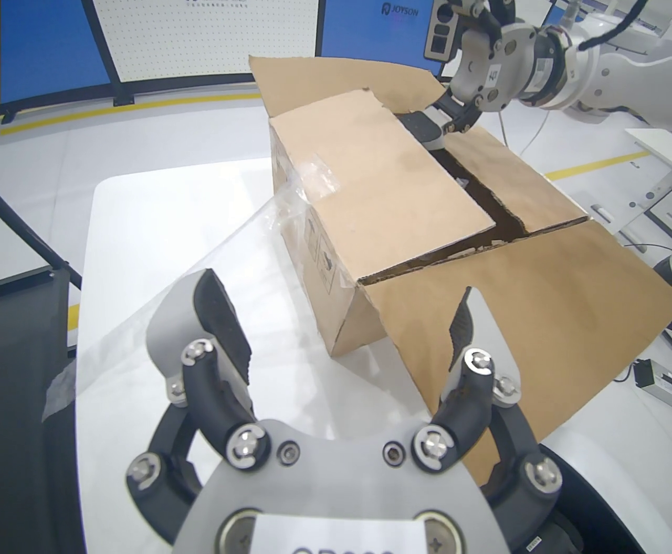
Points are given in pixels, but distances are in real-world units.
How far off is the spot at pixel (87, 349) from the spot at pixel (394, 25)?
Best guess: 115.2 in.

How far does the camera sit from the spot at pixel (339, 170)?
Its depth is about 8.7 in.

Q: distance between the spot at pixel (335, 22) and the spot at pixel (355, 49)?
Roughly 10.9 in in a straight line.

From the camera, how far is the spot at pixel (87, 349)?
Roughly 10.3 in from the viewpoint.

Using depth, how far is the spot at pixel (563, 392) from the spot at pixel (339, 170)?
I get 9.0 in.

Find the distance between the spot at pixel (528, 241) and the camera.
Maybe 8.5 in.

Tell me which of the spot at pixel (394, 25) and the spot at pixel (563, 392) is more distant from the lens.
the spot at pixel (394, 25)

